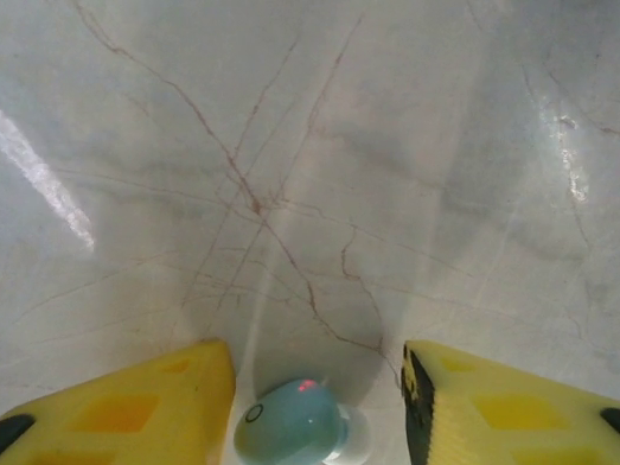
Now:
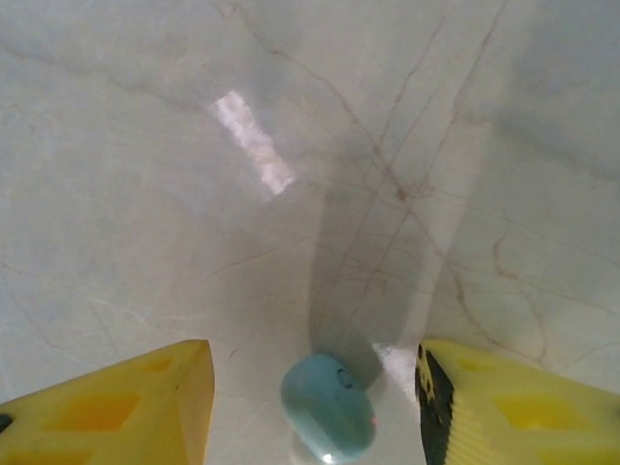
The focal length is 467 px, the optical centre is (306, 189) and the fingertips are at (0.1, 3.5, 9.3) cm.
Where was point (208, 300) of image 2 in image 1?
[23, 342]
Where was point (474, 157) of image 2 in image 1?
[326, 169]
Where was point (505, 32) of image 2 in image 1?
[355, 53]
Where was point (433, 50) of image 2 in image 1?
[290, 64]
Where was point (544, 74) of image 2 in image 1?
[387, 95]
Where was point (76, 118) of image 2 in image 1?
out of view
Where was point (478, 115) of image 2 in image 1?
[330, 130]
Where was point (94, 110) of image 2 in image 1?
out of view
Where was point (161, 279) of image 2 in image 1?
out of view
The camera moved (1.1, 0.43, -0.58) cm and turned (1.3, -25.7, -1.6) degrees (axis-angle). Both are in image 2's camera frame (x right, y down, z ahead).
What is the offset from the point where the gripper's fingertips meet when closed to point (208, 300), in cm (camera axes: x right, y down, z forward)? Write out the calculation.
In image 1: (23, 342)
Lens distortion: small
Corrected for the turn = (23, 342) rotated by (-1.3, 25.7, 1.6) degrees = (256, 327)
Parallax in x = 256 - 208 = 48 px
Pixels from centre = 256 - 306 = -50 px
Depth = (focal length × move right - pixels from centre × move ahead) / parallax = (467 × 1.1 - (-50) × (-0.58)) / 48 = (513.7 - 29) / 48 = 484.7 / 48 = 10.1 cm
Right of the camera = (x - centre x) × depth / focal length = (208 - 306) × 10.1 / 467 = -2.1 cm
Down from the camera = (y - centre y) × depth / focal length = (300 - 189) × 10.1 / 467 = 2.4 cm
Offset = (right, down, depth) - fingertips = (-2.1, 2.4, 10.1) - (0.1, 3.5, 9.3) = (-2.2, -1.1, 0.8) cm
Is that point where the fingertips would close? maybe
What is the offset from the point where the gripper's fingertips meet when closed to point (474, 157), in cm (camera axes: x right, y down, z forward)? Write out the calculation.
In image 1: (326, 169)
Lens distortion: small
Corrected for the turn = (326, 169) rotated by (-1.3, 25.7, 1.6) degrees = (556, 182)
Parallax in x = 556 - 474 = 82 px
Pixels from centre = 556 - 306 = 250 px
Depth = (focal length × move right - pixels from centre × move ahead) / parallax = (467 × 1.1 - 250 × (-0.58)) / 82 = (513.7 - (-145)) / 82 = 658.7 / 82 = 8.0 cm
Right of the camera = (x - centre x) × depth / focal length = (474 - 306) × 8.0 / 467 = 2.9 cm
Down from the camera = (y - centre y) × depth / focal length = (157 - 189) × 8.0 / 467 = -0.5 cm
Offset = (right, down, depth) - fingertips = (2.9, -0.5, 8.0) - (0.1, 3.5, 9.3) = (2.8, -4.0, -1.3) cm
Is that point where the fingertips would close? no
